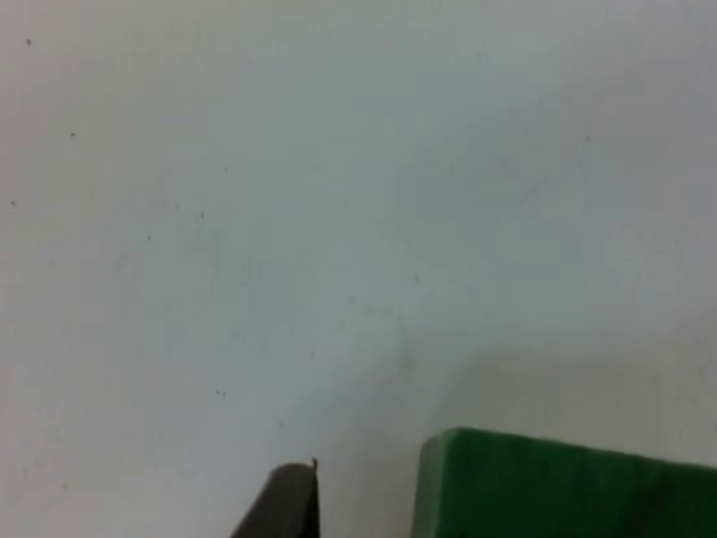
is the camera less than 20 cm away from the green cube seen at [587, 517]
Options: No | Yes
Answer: Yes
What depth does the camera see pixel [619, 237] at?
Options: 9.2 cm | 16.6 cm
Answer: 16.6 cm
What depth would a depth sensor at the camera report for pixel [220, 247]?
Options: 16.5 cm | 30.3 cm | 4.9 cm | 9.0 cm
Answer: 16.5 cm
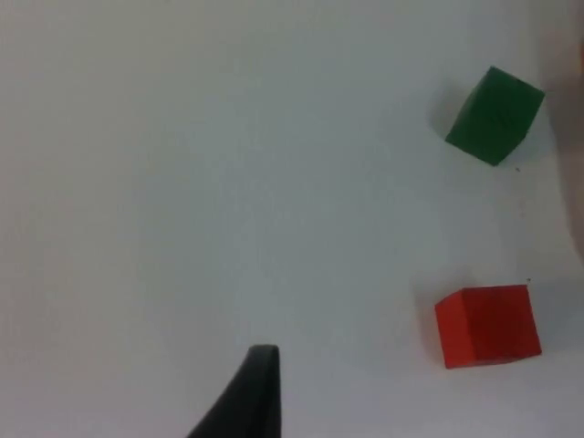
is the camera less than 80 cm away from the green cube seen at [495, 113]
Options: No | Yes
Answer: Yes
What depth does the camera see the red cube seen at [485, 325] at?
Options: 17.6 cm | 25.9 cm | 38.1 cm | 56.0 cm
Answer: 38.1 cm
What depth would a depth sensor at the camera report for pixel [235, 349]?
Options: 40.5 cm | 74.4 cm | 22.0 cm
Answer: 40.5 cm
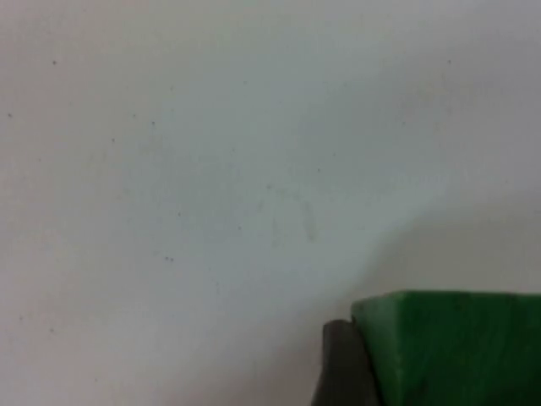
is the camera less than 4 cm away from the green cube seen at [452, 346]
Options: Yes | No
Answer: No
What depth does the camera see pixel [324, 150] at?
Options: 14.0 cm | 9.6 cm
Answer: 14.0 cm
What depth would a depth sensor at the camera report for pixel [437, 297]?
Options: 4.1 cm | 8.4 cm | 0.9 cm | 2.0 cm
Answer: 8.4 cm
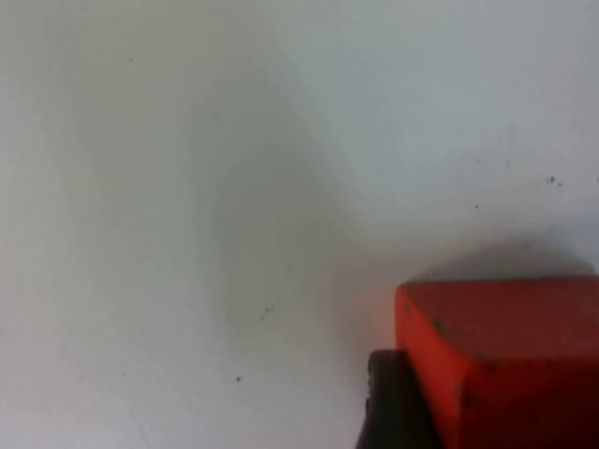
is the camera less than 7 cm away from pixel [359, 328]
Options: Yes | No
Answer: No
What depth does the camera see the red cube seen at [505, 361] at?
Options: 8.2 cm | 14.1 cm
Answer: 8.2 cm
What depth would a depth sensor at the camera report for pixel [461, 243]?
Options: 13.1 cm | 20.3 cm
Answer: 13.1 cm
